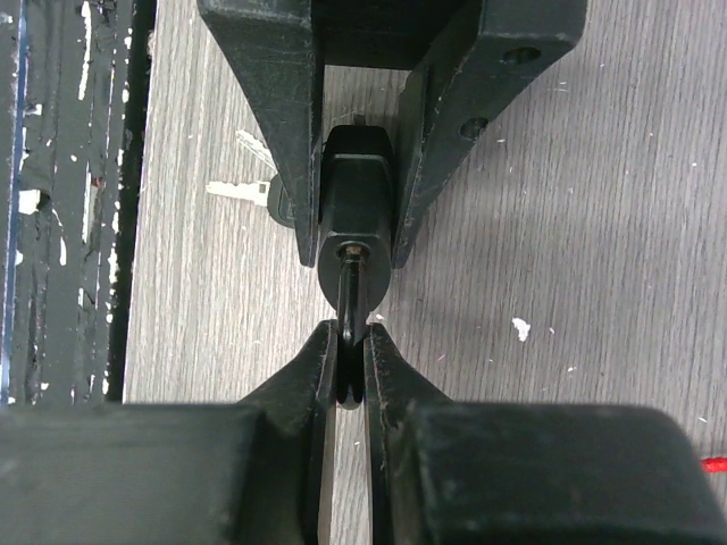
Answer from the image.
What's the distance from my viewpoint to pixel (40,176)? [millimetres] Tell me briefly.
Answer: Along the camera's viewing axis, pixel (40,176) is 232 millimeters out.
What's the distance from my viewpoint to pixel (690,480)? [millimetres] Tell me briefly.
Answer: Along the camera's viewing axis, pixel (690,480) is 31 millimeters out.
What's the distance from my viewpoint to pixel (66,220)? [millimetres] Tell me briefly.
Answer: Along the camera's viewing axis, pixel (66,220) is 231 millimeters out.
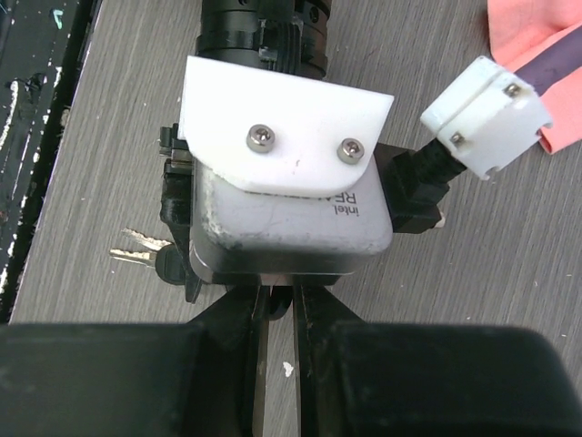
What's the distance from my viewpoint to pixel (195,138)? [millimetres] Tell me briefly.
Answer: Along the camera's viewing axis, pixel (195,138) is 66 millimeters out.
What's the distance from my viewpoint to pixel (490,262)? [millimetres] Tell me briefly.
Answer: Along the camera's viewing axis, pixel (490,262) is 233 millimeters out.
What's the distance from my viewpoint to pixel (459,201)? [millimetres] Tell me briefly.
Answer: Along the camera's viewing axis, pixel (459,201) is 232 millimeters out.
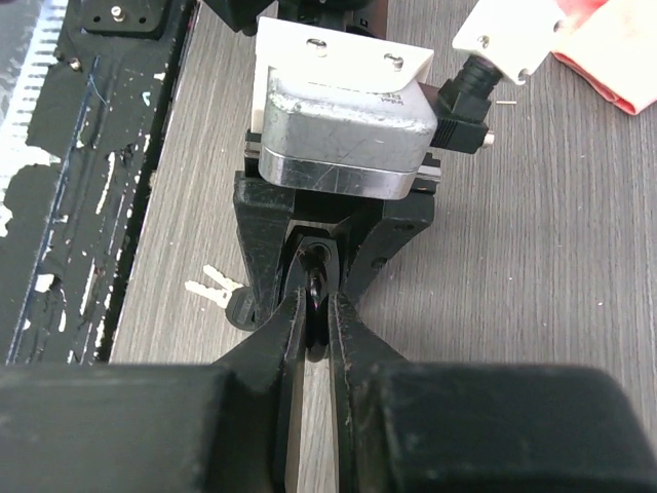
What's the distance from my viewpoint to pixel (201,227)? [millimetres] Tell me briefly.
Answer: Along the camera's viewing axis, pixel (201,227) is 281 millimeters out.
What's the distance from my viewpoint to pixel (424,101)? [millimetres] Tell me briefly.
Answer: Along the camera's viewing axis, pixel (424,101) is 97 millimeters out.
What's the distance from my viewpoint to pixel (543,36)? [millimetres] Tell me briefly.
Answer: Along the camera's viewing axis, pixel (543,36) is 100 millimeters out.
